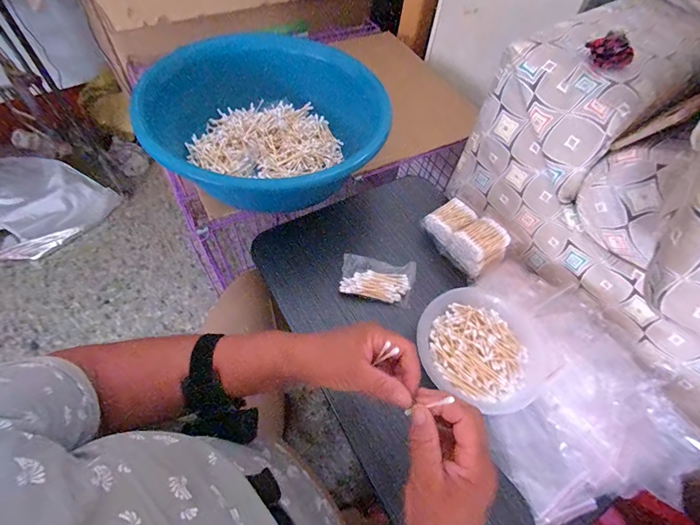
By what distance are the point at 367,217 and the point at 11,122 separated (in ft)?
3.908

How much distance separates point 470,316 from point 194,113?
0.592 m

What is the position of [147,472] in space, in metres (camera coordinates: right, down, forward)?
(-0.129, 0.133, 0.223)

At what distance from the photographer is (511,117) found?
0.506 meters

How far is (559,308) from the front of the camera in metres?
0.521

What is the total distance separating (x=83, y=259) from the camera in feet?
3.366

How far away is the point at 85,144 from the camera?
1.170 metres

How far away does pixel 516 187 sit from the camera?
0.556 meters

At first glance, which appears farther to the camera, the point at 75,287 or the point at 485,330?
the point at 75,287

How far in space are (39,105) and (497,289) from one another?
4.529ft

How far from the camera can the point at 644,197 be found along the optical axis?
42.4cm

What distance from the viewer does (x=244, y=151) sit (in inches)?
25.39

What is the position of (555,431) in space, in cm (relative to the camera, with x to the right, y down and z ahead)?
(26.8, 22.0, 45.7)

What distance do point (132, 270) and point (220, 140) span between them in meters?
0.633

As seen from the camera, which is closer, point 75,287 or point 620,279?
point 620,279

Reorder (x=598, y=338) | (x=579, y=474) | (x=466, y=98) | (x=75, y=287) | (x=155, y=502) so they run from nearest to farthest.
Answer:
(x=155, y=502), (x=579, y=474), (x=598, y=338), (x=466, y=98), (x=75, y=287)

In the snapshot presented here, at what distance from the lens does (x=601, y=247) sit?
1.652ft

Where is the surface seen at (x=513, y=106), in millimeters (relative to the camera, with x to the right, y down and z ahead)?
(228, -218, 489)

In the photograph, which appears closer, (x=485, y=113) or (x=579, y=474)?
(x=579, y=474)

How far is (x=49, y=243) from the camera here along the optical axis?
1.036 m

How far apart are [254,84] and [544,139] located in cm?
52.1

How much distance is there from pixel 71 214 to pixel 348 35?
100.4cm

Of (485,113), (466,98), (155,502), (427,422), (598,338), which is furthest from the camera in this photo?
(466,98)
